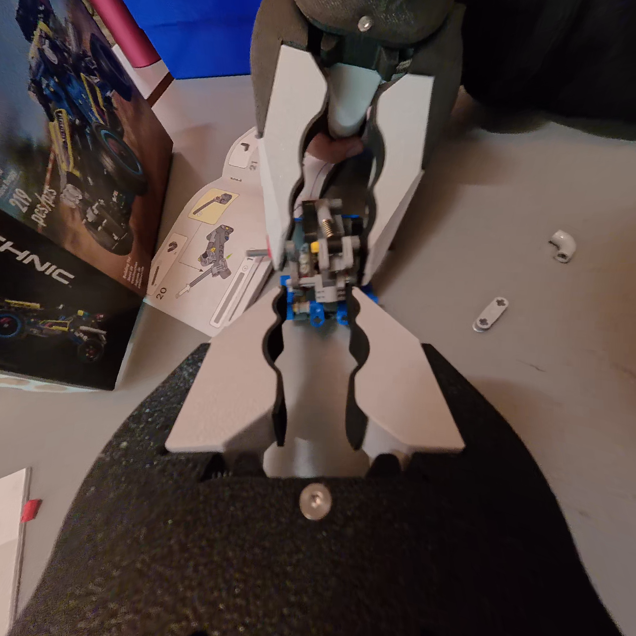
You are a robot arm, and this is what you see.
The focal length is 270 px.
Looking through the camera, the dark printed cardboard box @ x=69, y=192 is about 15.7 centimetres away.
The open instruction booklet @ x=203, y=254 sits 20.7 centimetres from the camera.
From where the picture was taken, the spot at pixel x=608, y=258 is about 16.0 centimetres away.
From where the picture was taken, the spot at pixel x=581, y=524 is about 11.4 centimetres away.
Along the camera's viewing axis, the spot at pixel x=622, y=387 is 13.2 centimetres out.
